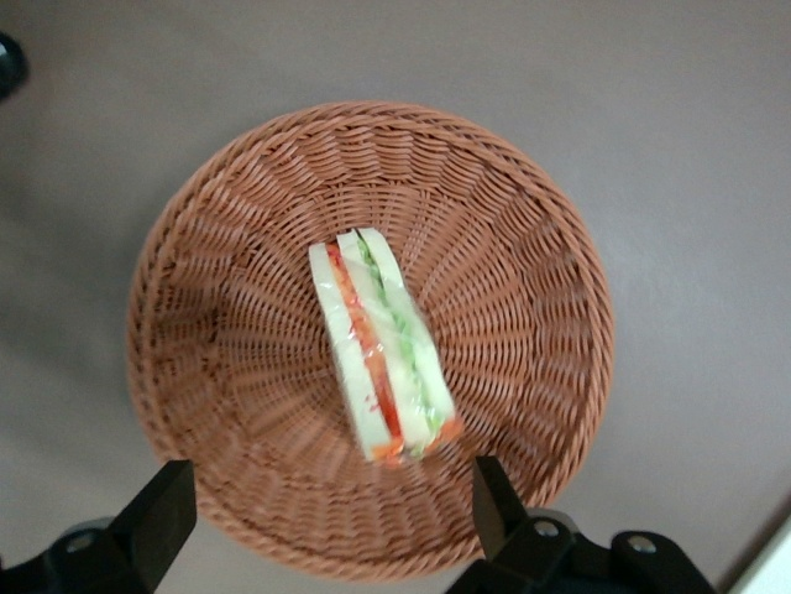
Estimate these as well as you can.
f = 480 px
basket (x, y) ... column 247, row 248
sandwich position in the image ... column 377, row 349
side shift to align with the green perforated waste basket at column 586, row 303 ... Not visible.
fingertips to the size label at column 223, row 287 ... Not found.
